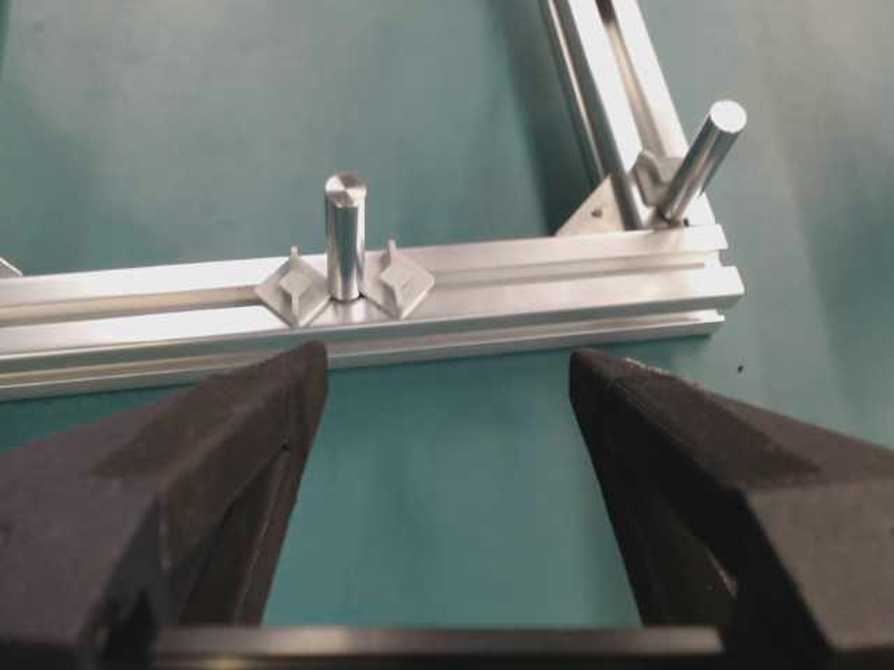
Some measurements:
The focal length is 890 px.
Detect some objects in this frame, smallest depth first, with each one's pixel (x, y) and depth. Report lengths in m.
- metal cylindrical pin: [345, 194]; 0.253 m
- metal cylindrical pin: [724, 120]; 0.281 m
- metal corner bracket: [640, 257]; 0.319 m

